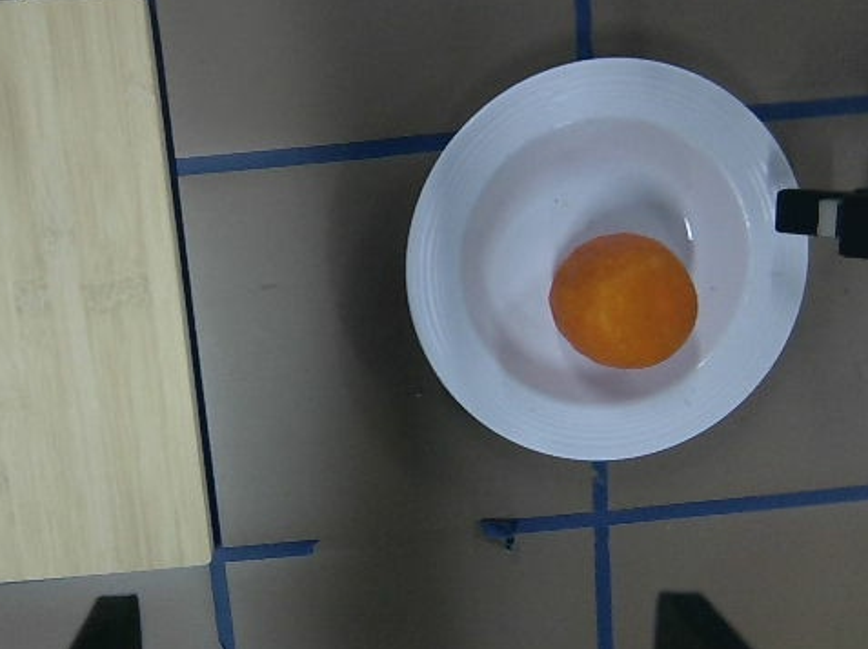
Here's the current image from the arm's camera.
gripper opening for the orange = 7.3 centimeters
